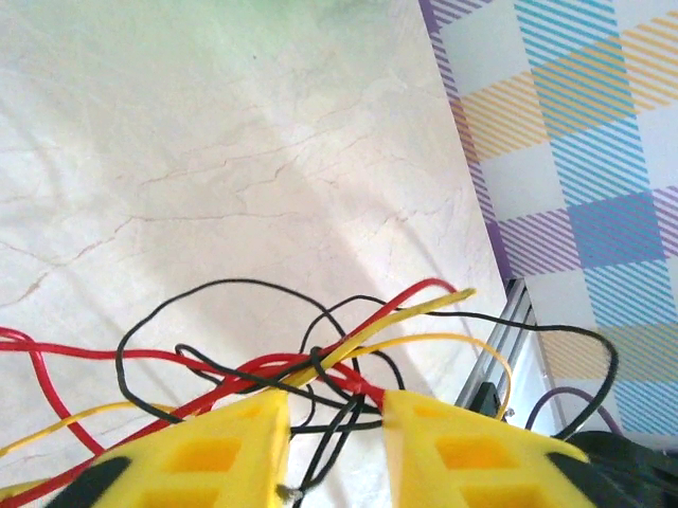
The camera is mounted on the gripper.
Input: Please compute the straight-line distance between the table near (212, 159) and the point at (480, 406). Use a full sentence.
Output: The distance of the table near (212, 159) from the point at (480, 406) is about 13.2 inches.
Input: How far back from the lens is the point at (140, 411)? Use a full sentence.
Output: The point at (140, 411) sits 6.6 inches from the camera.
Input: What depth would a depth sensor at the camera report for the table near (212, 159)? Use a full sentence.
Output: The camera is separated from the table near (212, 159) by 8.3 inches.
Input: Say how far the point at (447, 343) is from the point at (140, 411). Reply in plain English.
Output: Straight-line distance, the point at (447, 343) to the point at (140, 411): 11.1 inches.
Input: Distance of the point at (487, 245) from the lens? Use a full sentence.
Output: The distance between the lens and the point at (487, 245) is 19.7 inches.
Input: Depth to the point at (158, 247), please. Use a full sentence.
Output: The point at (158, 247) appears at a camera distance of 7.2 inches.
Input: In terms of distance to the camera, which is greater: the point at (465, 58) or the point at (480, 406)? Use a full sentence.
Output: Of the two, the point at (465, 58) and the point at (480, 406), the farther is the point at (465, 58).
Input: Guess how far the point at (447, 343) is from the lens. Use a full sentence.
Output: The camera sees the point at (447, 343) at a depth of 15.0 inches.
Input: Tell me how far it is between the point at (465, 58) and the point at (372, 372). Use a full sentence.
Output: The 3D distance between the point at (465, 58) and the point at (372, 372) comes to 16.7 inches.
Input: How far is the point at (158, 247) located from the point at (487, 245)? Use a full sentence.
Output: distance from the point at (158, 247) to the point at (487, 245) is roughly 16.2 inches
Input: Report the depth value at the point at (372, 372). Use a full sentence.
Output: Seen from the camera, the point at (372, 372) lies at a depth of 11.3 inches.
